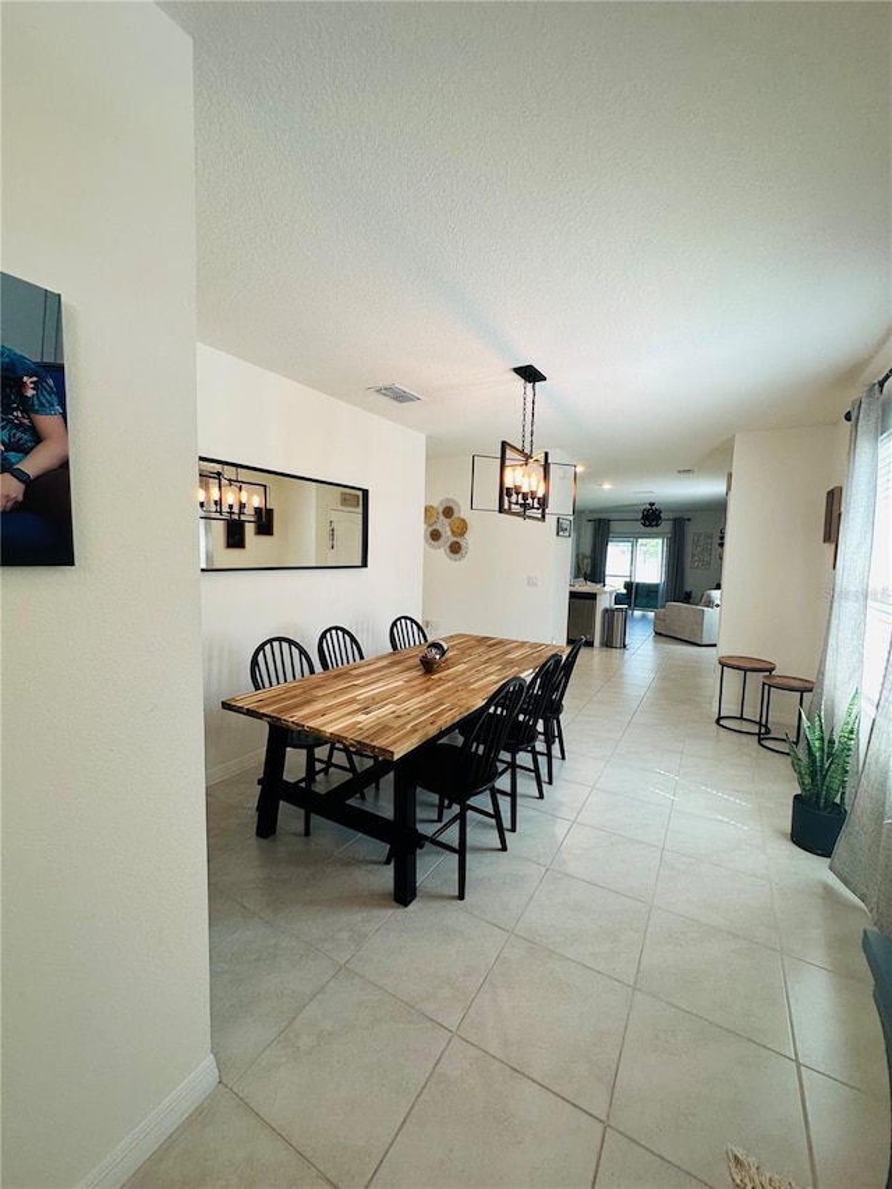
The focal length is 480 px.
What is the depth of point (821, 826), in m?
2.408
